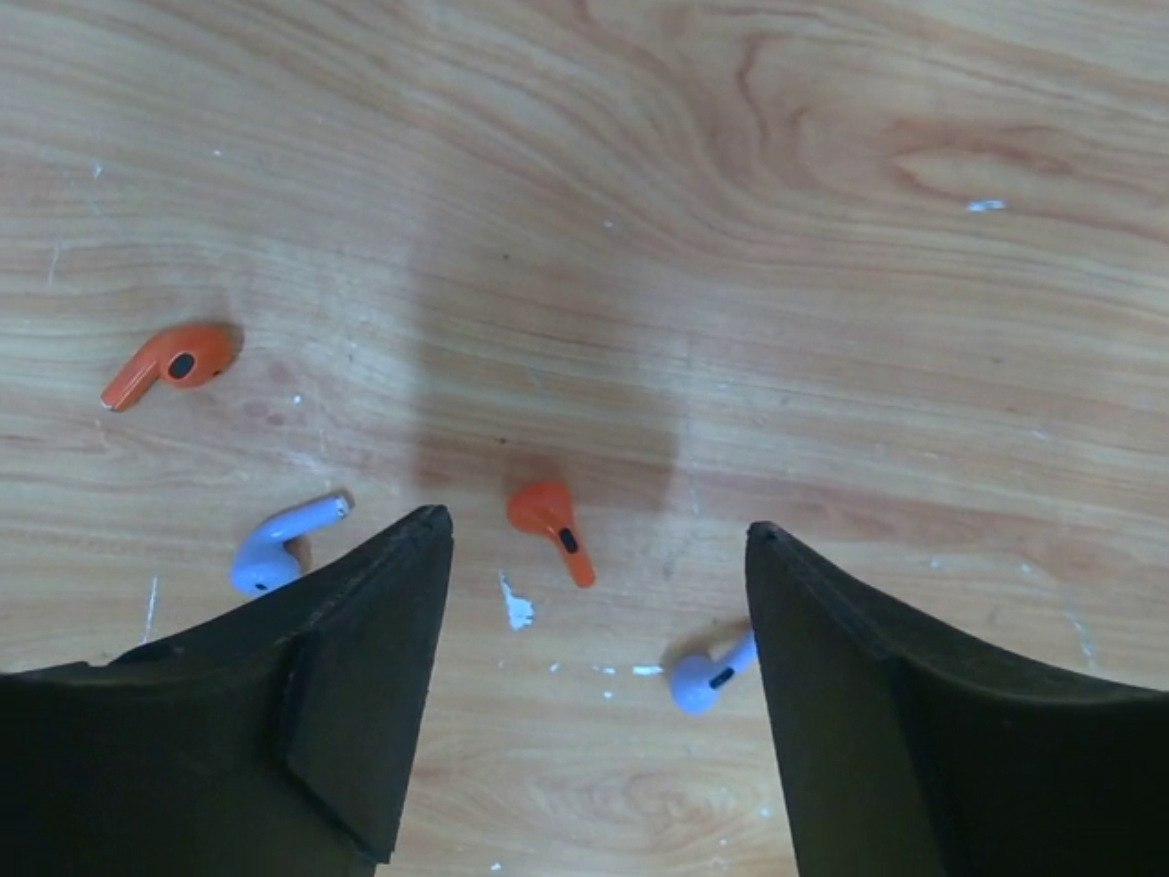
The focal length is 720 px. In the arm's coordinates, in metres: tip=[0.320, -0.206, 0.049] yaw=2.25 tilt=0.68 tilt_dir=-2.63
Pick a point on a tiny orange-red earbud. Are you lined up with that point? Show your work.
Tiny orange-red earbud: at (189, 355)
Where the gripper would land if lowered vertically: (574, 486)
Offset right in the image ≈ -0.085 m
Offset up in the image ≈ 0.034 m
Image right, in the arm's axes = (cos(yaw), sin(yaw)) = (cos(2.25), sin(2.25)) = (-0.628, 0.778)
Image up, in the arm's axes = (-sin(yaw), cos(yaw)) = (-0.778, -0.628)
Move = offset right × image right + offset up × image up = -0.085 × (-0.628, 0.778) + 0.034 × (-0.778, -0.628) = (0.027, -0.087) m
New position = tip + move = (0.320, -0.206) + (0.027, -0.087) = (0.347, -0.293) m
Distance to move = √(0.027² + (-0.087)²) = 0.091 m
Lined up (within 0.02 m)? 0.091 ≥ 0.02, so no
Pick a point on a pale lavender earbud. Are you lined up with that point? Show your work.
Pale lavender earbud: at (265, 567)
Where the gripper would land if lowered vertically: (574, 486)
Offset right in the image ≈ -0.075 m
Offset up in the image ≈ -0.017 m
Image right, in the arm's axes = (cos(yaw), sin(yaw)) = (cos(2.25), sin(2.25)) = (-0.628, 0.778)
Image up, in the arm's axes = (-sin(yaw), cos(yaw)) = (-0.778, -0.628)
Move = offset right × image right + offset up × image up = -0.075 × (-0.628, 0.778) + (-0.017) × (-0.778, -0.628) = (0.060, -0.048) m
New position = tip + move = (0.320, -0.206) + (0.060, -0.048) = (0.380, -0.254) m
Distance to move = √(0.060² + (-0.048)²) = 0.077 m
Lined up (within 0.02 m)? 0.077 ≥ 0.02, so no
